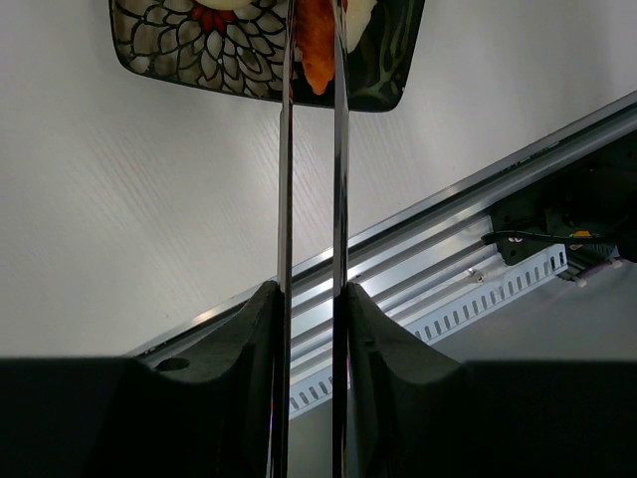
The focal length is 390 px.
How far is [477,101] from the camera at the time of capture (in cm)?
32.2

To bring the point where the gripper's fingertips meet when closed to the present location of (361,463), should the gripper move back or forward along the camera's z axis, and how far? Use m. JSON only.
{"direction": "back", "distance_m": 0.060}

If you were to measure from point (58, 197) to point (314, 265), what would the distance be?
19.8 centimetres

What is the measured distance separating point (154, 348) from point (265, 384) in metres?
0.281

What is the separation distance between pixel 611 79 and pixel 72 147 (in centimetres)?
44.7

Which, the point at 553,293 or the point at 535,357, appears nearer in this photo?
the point at 553,293

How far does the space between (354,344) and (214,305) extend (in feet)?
0.821

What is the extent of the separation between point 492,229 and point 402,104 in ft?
0.511

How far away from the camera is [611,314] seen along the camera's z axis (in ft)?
1.541

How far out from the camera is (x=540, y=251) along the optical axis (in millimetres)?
394

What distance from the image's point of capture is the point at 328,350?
0.376m

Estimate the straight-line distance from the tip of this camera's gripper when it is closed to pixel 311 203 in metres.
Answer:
0.177

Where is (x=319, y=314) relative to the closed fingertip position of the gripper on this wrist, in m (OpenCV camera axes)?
(0.002, 0.047, 0.210)

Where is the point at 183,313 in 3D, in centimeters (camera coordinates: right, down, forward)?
(-11.4, 5.9, 32.5)

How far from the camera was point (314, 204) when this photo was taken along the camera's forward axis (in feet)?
1.047

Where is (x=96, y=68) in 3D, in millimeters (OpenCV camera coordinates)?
(-144, -112, 247)

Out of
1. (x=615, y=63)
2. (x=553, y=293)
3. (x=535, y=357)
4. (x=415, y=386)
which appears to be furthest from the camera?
(x=535, y=357)

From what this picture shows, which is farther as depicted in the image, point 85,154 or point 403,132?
point 403,132

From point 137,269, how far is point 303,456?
10.94 inches

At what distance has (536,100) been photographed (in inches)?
13.21

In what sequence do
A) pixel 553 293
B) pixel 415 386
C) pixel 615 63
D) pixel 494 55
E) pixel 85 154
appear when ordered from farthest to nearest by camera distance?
pixel 553 293 → pixel 615 63 → pixel 494 55 → pixel 85 154 → pixel 415 386

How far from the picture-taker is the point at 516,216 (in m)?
0.367

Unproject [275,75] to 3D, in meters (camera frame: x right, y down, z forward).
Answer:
(-0.031, -0.114, 0.264)

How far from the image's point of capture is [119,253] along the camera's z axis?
29.3 cm

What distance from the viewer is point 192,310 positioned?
1.069 feet

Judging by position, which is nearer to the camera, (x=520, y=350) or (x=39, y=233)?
(x=39, y=233)

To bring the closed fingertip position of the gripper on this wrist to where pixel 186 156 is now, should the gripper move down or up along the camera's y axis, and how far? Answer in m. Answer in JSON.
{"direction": "up", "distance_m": 0.081}
